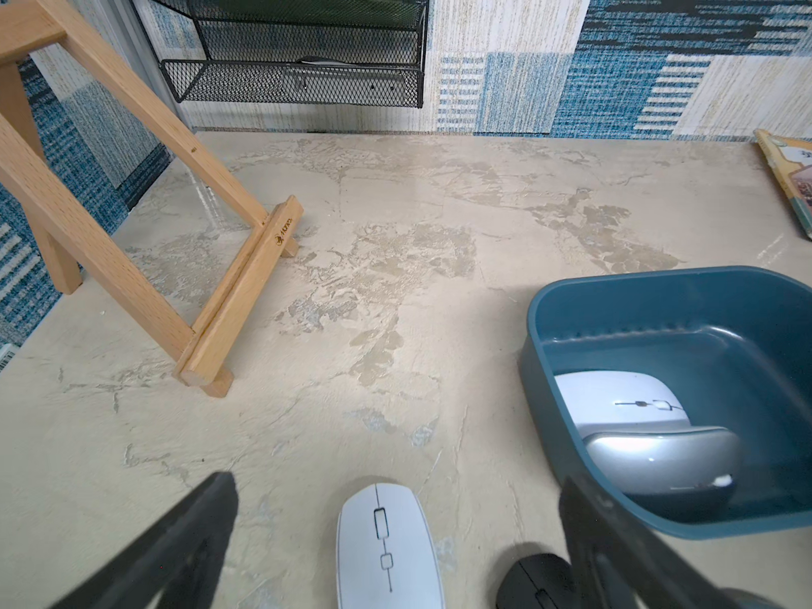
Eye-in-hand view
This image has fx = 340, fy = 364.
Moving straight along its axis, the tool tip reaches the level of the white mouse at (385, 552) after 4.6 centimetres.
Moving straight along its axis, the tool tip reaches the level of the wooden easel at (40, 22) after 18.1 centimetres.
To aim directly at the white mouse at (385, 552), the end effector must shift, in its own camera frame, down.
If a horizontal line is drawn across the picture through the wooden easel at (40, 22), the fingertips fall below it.
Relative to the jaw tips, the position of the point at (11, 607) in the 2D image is lower.
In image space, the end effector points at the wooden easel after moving up.
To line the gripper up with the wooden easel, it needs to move 21.0 centimetres left.
